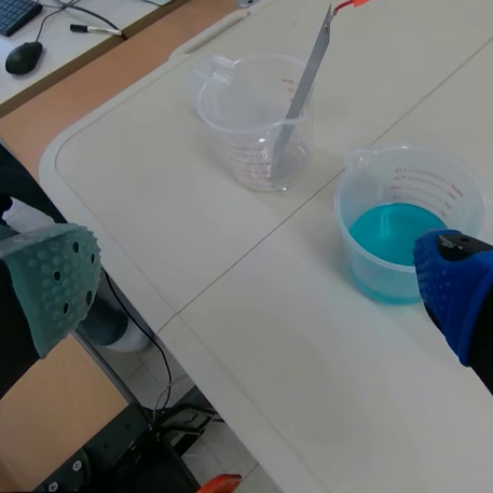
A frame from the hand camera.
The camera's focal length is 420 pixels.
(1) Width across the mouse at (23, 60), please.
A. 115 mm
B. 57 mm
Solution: B. 57 mm
